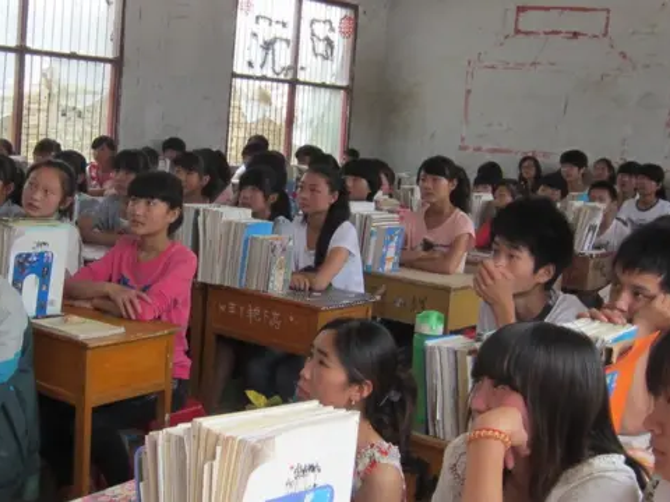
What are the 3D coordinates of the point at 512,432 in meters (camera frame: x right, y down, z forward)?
(0.26, 0.27, 1.40)

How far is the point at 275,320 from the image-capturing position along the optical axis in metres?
3.82

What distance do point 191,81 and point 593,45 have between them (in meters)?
3.87

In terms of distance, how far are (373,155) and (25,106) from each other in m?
4.31

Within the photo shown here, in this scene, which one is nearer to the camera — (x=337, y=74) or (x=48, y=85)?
(x=48, y=85)

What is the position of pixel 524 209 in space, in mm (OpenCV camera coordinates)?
(508, -111, 2529)

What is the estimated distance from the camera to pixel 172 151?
25.2 feet

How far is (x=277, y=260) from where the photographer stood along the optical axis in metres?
3.85

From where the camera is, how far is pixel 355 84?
10.1m

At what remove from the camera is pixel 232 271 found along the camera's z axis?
155 inches

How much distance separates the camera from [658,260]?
7.82ft

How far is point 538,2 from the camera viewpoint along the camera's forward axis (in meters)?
9.30

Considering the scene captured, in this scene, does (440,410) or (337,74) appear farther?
(337,74)

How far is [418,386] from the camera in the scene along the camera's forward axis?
2.25 meters

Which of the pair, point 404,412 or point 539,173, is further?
point 539,173

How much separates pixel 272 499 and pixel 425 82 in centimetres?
936

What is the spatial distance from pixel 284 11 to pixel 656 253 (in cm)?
720

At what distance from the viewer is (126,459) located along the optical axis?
2913 millimetres

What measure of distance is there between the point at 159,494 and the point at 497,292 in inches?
56.6

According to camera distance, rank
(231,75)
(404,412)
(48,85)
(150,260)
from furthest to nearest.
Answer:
(231,75)
(48,85)
(150,260)
(404,412)

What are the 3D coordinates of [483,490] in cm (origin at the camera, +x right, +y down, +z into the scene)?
(22, 35, 137)

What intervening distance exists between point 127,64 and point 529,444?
6.81 meters

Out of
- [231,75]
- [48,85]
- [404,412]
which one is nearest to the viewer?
[404,412]
